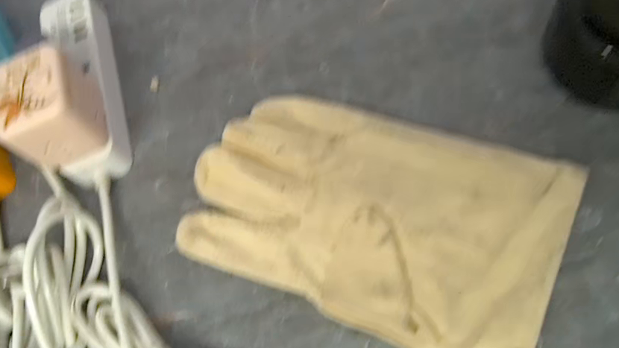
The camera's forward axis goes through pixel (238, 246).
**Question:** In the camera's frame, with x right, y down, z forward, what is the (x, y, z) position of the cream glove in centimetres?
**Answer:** (10.8, -0.7, 32.7)

